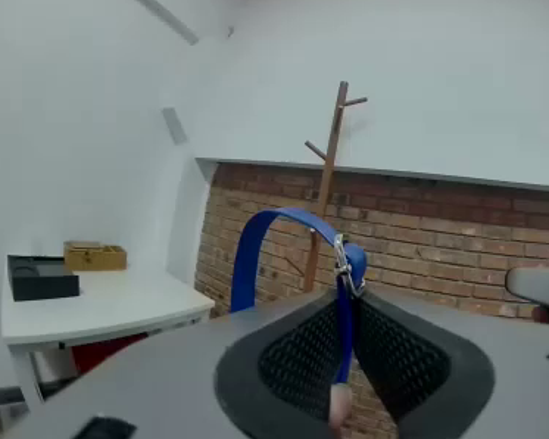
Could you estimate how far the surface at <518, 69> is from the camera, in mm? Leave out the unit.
371
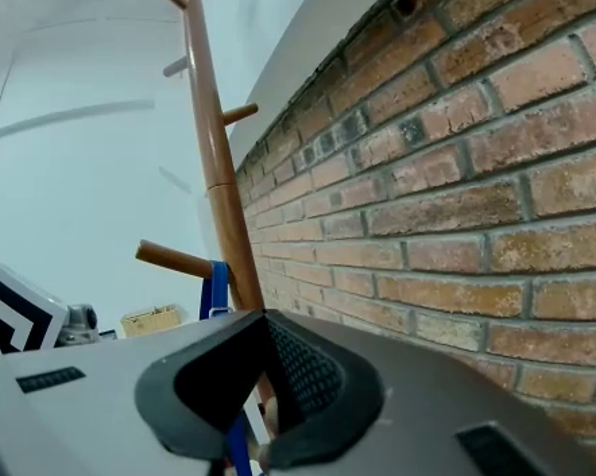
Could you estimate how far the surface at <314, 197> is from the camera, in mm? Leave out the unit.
472
